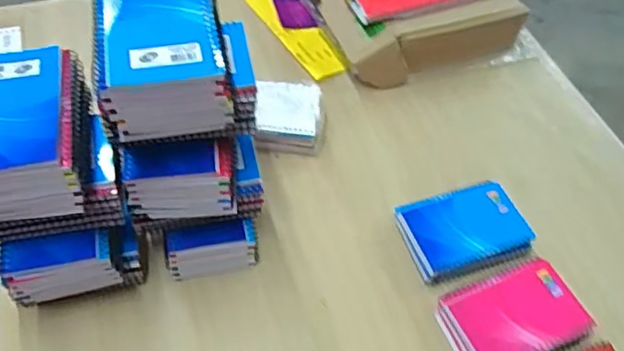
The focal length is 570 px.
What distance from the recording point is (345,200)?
2.303 feet

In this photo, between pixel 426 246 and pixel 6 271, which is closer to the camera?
pixel 6 271

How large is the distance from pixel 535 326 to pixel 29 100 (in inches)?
20.65

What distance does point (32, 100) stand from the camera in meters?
0.448

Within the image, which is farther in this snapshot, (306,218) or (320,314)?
(306,218)

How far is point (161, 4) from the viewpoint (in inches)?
17.31

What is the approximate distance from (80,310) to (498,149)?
545 mm

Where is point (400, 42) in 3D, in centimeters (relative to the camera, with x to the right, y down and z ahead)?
(12.1, -18.3, 78.2)

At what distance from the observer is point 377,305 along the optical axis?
0.618 m

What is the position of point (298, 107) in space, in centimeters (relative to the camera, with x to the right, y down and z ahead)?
(-1.7, -8.6, 72.0)

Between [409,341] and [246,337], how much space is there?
0.174 meters

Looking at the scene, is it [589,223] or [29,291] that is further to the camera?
[589,223]

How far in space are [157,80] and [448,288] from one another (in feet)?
1.285

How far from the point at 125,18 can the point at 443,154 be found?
46.3cm

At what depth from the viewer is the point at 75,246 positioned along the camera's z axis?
1.634 feet

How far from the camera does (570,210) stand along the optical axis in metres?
0.718

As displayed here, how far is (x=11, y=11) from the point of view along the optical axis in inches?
35.64

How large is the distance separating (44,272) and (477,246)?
1.441 ft

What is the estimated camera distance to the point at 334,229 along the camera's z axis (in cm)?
67.8

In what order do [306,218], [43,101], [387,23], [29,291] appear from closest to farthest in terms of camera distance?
1. [43,101]
2. [29,291]
3. [306,218]
4. [387,23]

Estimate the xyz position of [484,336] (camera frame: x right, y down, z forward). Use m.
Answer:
(0.175, 0.164, 0.579)

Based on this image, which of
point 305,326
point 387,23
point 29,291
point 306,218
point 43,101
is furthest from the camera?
point 387,23

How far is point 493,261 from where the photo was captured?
632mm
